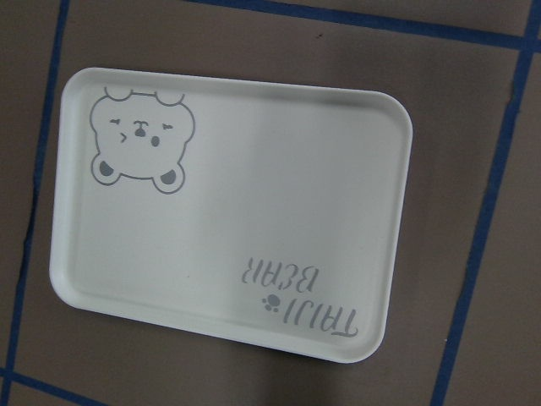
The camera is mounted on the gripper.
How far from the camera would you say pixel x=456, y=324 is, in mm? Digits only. 317
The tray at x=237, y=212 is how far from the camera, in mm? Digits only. 344
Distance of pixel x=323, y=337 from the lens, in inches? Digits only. 13.2
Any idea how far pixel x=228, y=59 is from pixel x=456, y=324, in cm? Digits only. 29.3
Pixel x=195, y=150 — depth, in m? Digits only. 0.348
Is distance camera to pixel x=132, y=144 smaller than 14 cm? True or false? False
